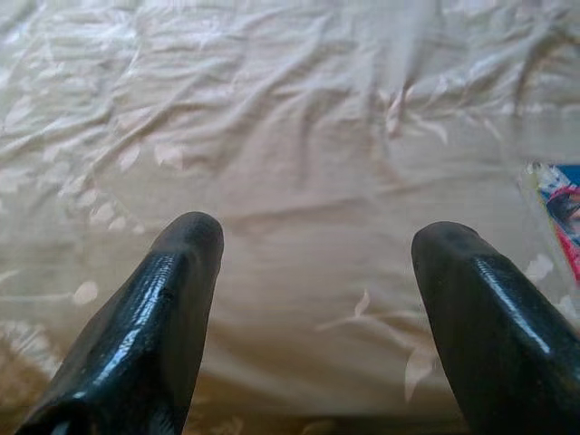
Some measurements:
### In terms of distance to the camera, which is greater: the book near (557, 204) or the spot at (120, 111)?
spot at (120, 111)

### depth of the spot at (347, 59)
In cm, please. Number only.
44.0

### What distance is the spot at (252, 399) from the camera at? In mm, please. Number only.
288

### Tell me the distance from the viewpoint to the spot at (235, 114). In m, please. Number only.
0.395

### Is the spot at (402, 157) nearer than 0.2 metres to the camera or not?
nope

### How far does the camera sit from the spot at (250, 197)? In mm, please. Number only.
340

